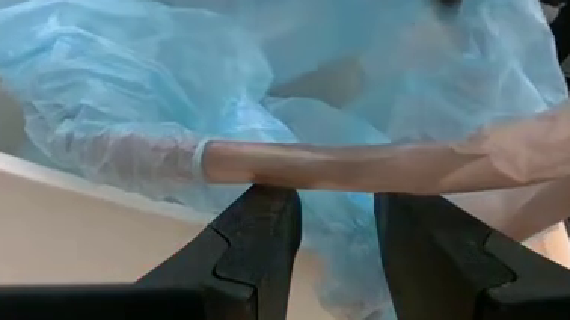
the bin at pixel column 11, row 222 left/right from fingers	10 centimeters left
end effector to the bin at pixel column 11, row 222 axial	4 centimeters
